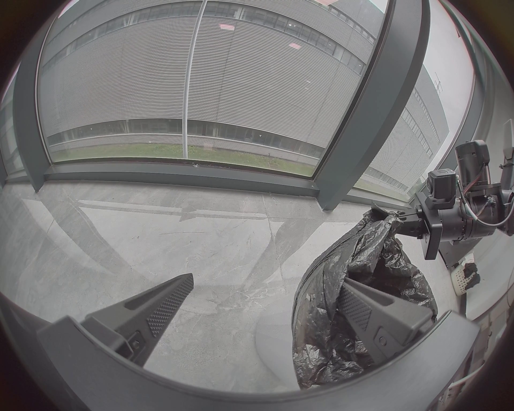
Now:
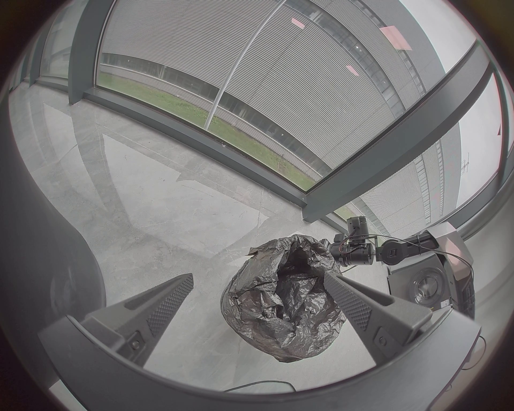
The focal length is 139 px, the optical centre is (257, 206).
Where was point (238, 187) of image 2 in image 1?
[232, 206]
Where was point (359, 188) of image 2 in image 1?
[376, 144]
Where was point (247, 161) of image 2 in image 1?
[231, 171]
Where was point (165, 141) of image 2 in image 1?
[132, 189]
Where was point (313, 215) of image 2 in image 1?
[332, 200]
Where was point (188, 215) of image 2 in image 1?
[181, 269]
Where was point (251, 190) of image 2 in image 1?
[249, 203]
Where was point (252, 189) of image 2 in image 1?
[250, 201]
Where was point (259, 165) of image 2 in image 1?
[247, 170]
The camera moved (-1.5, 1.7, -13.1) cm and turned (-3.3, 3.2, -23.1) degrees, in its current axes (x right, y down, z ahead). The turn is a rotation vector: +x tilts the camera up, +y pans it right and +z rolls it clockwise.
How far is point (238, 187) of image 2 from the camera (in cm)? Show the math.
Same point in image 1: (232, 206)
Lens distortion: small
Corrected for the turn = (232, 206) rotated by (3.3, -3.2, 23.1) degrees = (228, 187)
Shift in x = 228 - 238 = -10 px
Pixels from centre = 228 - 257 = -29 px
Depth = (focal length * move right - pixels from centre * move ahead) / shift = (139 * (-1.5) - (-29) * (-13.1)) / (-10) = (-208.5 - 379.9) / (-10) = -588.4 / (-10) = 58.8 cm
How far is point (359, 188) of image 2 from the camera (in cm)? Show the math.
Same point in image 1: (376, 144)
Lens distortion: too large to triangulate
Estimated depth ≈ 43.7 cm
